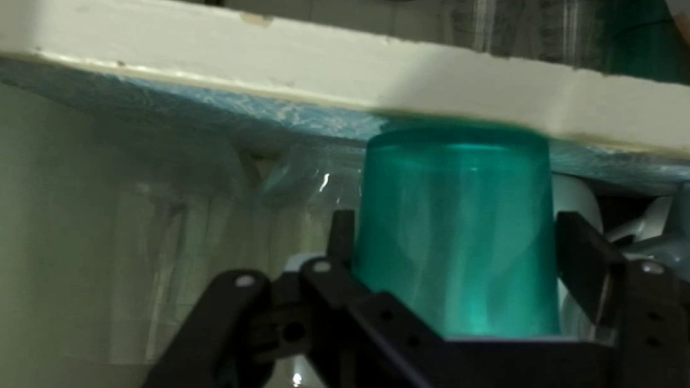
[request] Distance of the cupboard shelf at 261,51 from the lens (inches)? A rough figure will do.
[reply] 5
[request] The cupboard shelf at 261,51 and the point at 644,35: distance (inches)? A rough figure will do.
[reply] 16
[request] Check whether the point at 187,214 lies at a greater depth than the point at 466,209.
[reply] yes
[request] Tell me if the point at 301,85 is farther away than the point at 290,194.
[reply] no
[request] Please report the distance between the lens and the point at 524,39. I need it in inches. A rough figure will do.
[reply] 17
